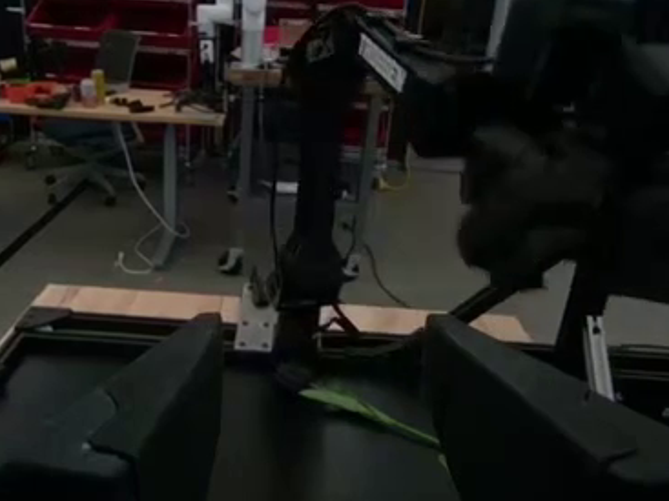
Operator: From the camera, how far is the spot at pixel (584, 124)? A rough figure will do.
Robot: 34 centimeters
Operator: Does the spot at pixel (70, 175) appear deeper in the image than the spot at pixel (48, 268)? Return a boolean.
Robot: True
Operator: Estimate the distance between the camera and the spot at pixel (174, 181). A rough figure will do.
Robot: 303 centimeters
